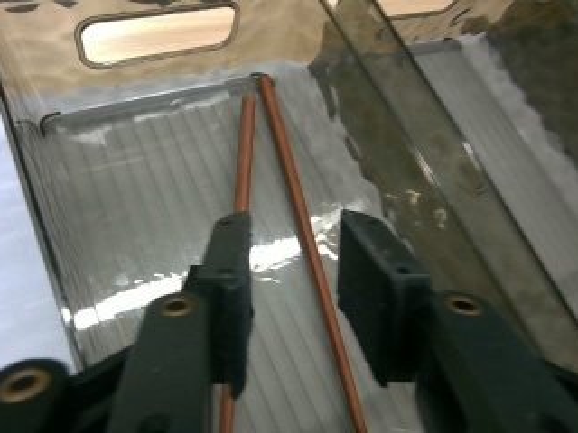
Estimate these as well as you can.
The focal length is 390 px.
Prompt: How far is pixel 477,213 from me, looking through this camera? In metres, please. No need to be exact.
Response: 0.19 metres.

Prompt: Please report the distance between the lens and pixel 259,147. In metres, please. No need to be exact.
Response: 0.24 metres.

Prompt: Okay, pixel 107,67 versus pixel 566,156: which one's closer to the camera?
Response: Pixel 107,67.

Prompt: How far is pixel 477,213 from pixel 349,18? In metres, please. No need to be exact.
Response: 0.13 metres.

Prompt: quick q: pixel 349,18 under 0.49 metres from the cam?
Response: Yes.

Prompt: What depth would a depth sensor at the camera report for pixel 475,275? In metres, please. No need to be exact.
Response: 0.17 metres.

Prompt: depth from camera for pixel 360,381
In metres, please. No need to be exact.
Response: 0.21 metres.

